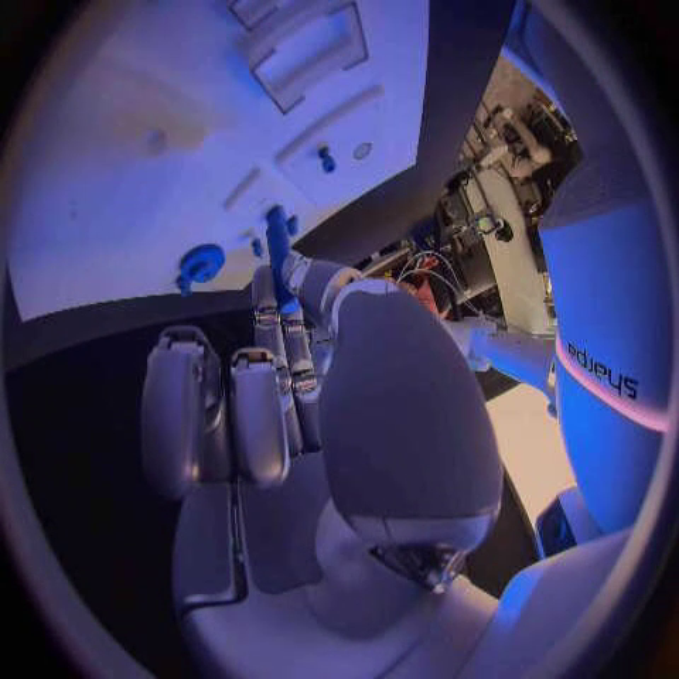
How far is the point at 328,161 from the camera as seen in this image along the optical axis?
15.4 centimetres

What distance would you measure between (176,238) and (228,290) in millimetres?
222

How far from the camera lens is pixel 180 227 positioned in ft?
0.464

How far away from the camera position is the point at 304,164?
6.46 inches

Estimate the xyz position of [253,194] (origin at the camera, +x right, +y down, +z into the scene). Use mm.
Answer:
(-86, -121, 168)

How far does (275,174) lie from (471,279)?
1557mm

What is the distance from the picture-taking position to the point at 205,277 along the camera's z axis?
0.218m

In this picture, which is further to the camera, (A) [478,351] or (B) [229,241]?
(A) [478,351]

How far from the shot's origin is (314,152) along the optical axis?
0.504 ft

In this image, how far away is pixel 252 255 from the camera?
11.18 inches

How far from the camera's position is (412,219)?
50.4 cm

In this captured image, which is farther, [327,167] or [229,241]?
[229,241]

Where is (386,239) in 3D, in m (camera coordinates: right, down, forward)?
(0.166, -0.255, 0.576)

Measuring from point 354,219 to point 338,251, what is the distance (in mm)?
123

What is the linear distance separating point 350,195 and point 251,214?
15.4 centimetres

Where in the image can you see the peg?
[282,245]

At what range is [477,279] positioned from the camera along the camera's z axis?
1.219 metres
